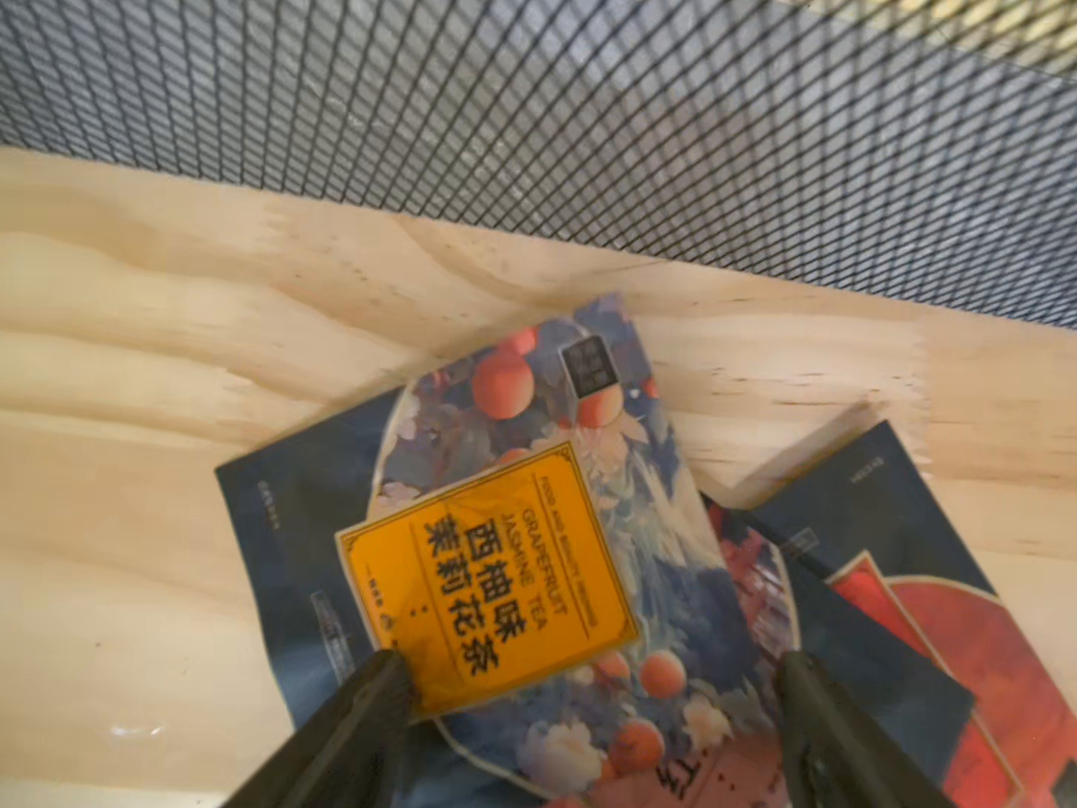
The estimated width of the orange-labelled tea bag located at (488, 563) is 3 inches.
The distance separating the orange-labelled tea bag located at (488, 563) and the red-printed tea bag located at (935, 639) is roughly 4 inches.
